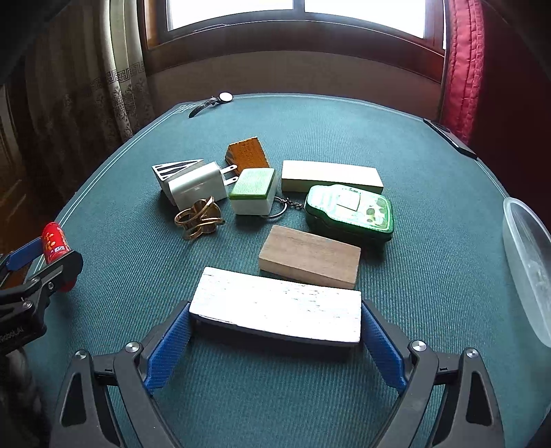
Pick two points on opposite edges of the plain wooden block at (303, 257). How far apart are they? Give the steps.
True size: about 6.0 cm
Edge pixels: (262, 247), (358, 271)
Size in the image = sqrt((358 - 262)^2 + (271 - 247)^2) = 99 px
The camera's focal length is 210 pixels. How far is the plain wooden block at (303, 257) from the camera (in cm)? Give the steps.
Depth = focal length * true size / size in the image = 210 * 6.0 / 99 = 12.7 cm
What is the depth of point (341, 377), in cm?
9.5
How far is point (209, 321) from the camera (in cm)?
10.1
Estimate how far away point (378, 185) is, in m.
0.164
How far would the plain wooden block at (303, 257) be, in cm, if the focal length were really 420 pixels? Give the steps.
Depth = focal length * true size / size in the image = 420 * 6.0 / 99 = 25.5 cm
